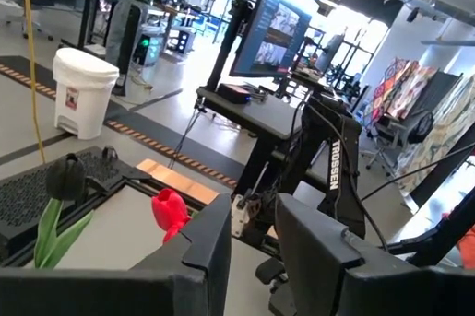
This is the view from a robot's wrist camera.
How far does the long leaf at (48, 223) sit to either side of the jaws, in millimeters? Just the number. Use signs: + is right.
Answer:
-186
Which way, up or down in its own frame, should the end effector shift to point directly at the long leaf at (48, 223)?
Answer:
down
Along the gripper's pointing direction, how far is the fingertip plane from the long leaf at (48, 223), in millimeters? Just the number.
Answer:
157
